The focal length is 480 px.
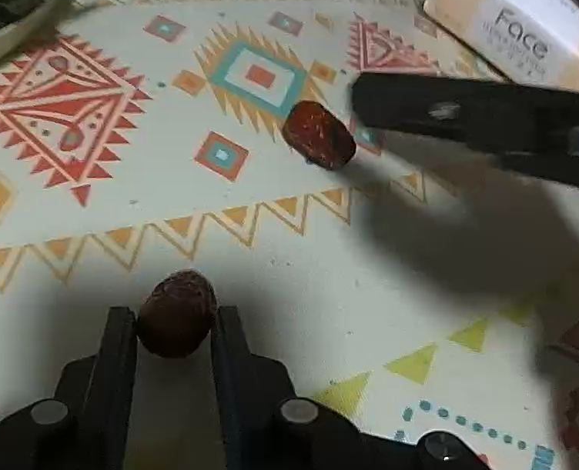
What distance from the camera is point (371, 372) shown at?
150 mm

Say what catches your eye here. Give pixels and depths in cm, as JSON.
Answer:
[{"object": "tissue pack", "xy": [525, 23], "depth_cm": 25.3}]

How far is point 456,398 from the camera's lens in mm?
154

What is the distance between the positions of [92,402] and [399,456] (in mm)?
56

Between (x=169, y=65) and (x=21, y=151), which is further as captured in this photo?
(x=169, y=65)

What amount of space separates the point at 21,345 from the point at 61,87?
0.370 feet

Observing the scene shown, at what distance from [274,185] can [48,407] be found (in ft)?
0.41

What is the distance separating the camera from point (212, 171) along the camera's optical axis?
174 mm

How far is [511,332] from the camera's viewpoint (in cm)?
17.7

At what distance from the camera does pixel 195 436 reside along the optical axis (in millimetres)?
123

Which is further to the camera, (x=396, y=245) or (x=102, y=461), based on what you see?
(x=396, y=245)

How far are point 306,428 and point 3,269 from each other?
4.25 inches

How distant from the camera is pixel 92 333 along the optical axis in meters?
0.13

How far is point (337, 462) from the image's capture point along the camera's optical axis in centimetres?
6.8

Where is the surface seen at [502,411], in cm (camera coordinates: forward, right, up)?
(15.7, 8.3, -6.5)

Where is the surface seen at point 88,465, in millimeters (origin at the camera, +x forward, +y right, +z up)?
(64, -30, -38)

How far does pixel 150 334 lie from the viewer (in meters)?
0.12

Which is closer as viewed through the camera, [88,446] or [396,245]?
[88,446]
